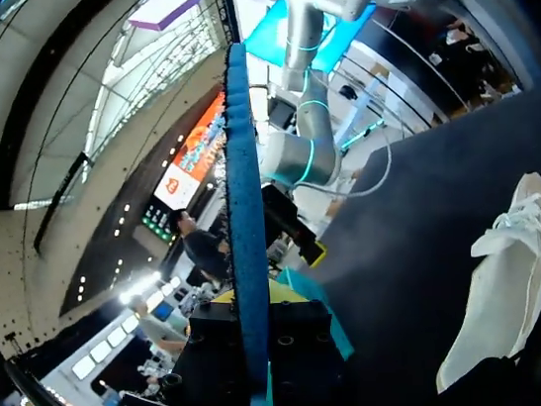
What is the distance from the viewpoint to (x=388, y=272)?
397 mm

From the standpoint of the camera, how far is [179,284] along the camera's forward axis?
6467mm

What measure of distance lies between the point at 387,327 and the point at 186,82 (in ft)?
20.698

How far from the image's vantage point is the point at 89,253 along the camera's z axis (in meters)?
4.557

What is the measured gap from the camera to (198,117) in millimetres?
6040

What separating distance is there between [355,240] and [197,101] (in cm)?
630.7

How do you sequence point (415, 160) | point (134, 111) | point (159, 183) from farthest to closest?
point (159, 183), point (134, 111), point (415, 160)

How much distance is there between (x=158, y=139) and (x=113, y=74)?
2.420m

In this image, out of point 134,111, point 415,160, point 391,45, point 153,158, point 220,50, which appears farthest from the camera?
point 153,158

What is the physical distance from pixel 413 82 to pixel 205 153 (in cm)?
608.3

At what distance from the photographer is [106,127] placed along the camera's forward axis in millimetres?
3890

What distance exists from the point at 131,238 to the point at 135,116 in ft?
13.562

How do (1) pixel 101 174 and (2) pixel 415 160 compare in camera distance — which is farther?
(1) pixel 101 174

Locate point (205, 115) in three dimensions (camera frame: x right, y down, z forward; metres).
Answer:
(-2.093, -2.829, 6.114)

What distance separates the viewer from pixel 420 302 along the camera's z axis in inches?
10.23

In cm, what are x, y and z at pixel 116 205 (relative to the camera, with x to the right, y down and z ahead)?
(-460.4, 9.2, 503.1)

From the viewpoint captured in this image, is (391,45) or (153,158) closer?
(391,45)

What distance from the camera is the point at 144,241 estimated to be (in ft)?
20.663

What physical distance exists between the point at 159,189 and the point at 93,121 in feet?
10.902

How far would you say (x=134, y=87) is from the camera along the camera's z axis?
3.798 m

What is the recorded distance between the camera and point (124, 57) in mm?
2938

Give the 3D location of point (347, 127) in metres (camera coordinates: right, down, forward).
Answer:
(0.819, -0.793, 2.003)

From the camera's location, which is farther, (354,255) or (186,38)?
(186,38)
